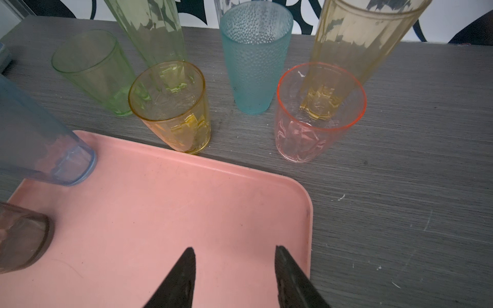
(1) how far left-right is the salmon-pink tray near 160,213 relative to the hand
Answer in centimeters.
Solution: Left by 9.4 centimeters
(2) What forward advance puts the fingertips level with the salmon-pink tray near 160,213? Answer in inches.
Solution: 4.0 inches
